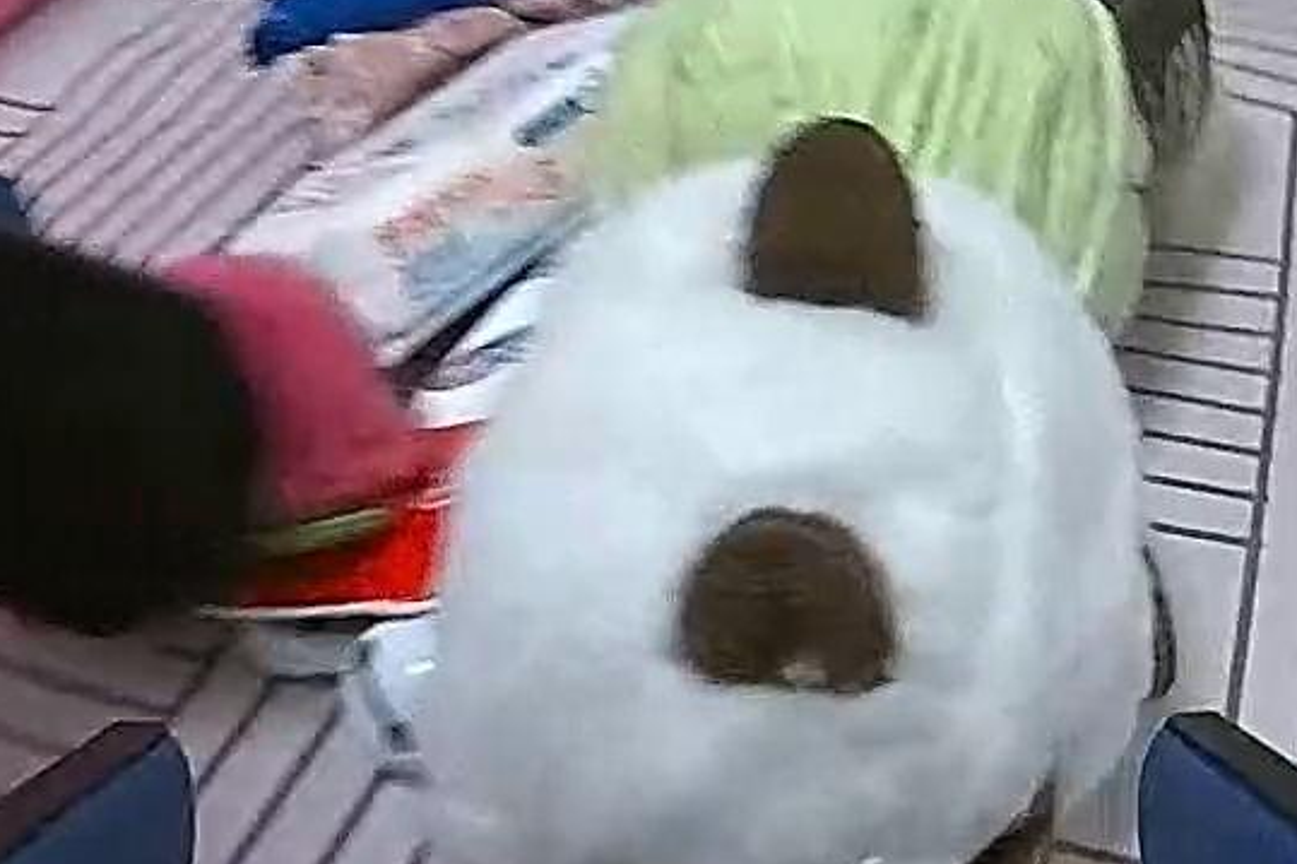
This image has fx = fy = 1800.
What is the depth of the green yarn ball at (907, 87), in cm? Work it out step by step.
True size ~ 7.0 cm
Edges: (638, 23), (1146, 145)
Size in pixels = sqrt((1146 - 638)**2 + (145 - 23)**2) = 522 px
Depth = focal length * true size / size in pixels = 1800 * 7.0 / 522 = 24.1 cm
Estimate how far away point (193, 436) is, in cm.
9.1
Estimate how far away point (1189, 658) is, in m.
0.216
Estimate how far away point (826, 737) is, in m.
0.149
